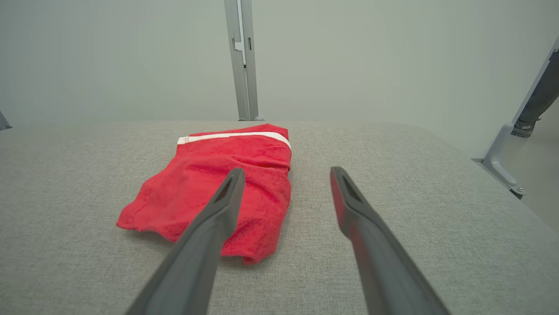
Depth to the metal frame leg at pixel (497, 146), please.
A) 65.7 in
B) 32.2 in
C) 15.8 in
B)
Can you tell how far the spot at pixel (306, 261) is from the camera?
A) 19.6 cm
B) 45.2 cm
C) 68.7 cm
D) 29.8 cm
A)
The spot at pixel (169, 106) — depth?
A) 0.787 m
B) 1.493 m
A)
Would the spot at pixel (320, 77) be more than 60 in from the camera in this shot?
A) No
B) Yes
A)
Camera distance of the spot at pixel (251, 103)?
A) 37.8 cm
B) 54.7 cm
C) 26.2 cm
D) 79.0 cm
D)
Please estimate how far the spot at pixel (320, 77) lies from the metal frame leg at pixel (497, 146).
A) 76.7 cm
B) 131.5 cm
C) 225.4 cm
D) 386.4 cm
A)
